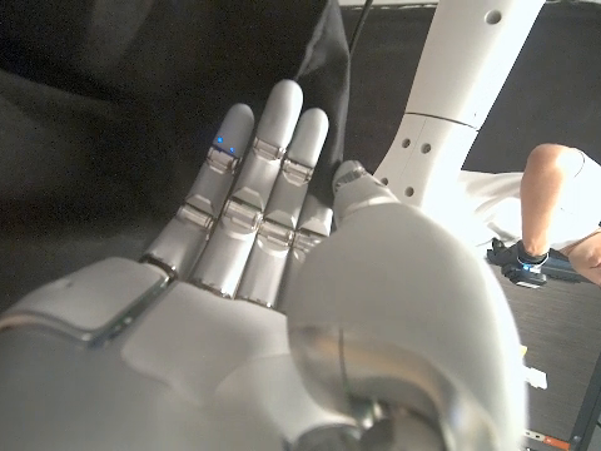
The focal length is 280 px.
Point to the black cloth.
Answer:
(3, 163)

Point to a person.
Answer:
(566, 199)

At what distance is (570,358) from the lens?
5.226 ft

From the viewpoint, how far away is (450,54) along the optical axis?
24.9cm

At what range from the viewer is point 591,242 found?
1028mm

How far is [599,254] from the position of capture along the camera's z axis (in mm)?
1022
